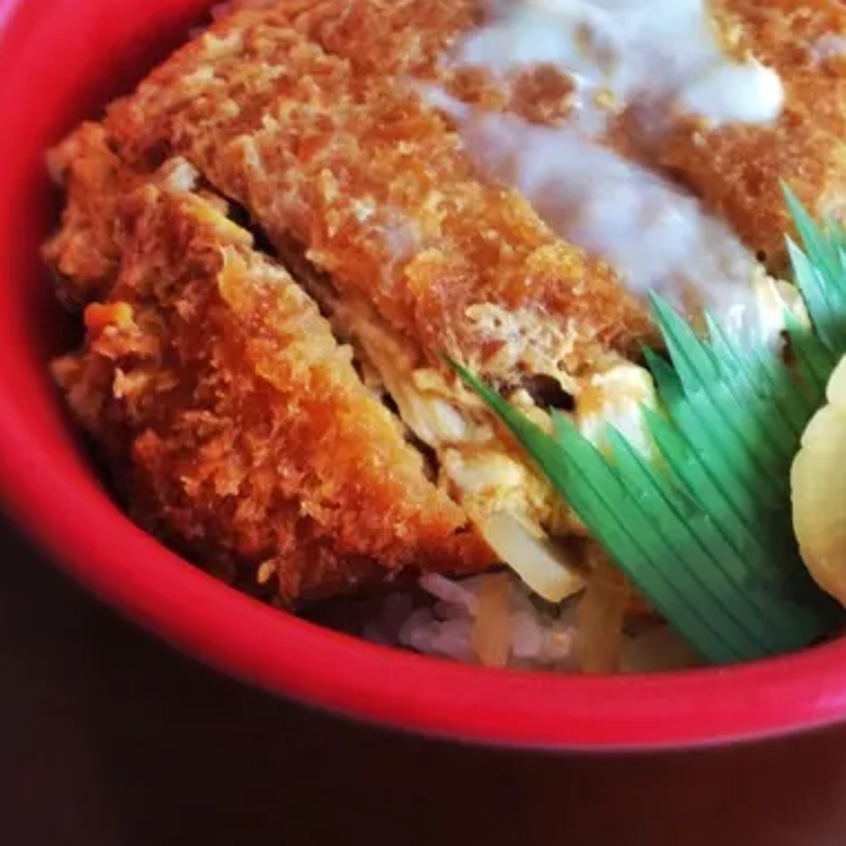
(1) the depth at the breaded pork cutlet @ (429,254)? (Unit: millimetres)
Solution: 291 millimetres
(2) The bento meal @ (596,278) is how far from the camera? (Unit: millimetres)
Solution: 291 millimetres
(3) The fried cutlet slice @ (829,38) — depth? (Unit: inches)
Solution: 12.4 inches
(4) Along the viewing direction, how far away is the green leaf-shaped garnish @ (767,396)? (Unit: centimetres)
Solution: 28.9 centimetres
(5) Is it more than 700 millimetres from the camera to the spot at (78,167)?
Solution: No
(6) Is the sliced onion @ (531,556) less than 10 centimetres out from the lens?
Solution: No
